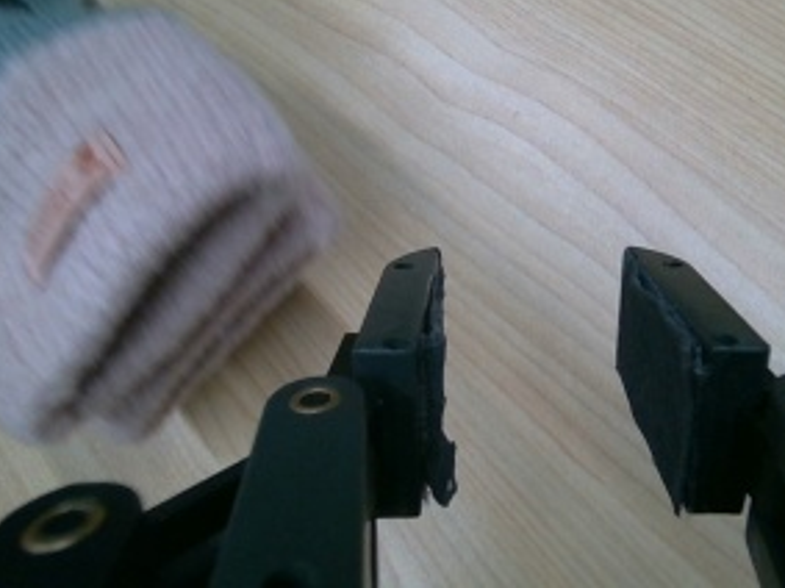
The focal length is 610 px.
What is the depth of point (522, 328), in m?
0.167
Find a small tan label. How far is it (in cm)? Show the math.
Location: (95, 162)
Edge pixels: (27, 263), (112, 139)
Size in the image = sqrt((112 - 27)^2 + (263 - 139)^2) = 150 px
Physical size: about 2.8 cm
Depth = focal length * physical size / size in the image = 610 * 2.8 / 150 = 11.4 cm
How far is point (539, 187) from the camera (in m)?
0.182
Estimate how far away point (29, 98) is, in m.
0.115
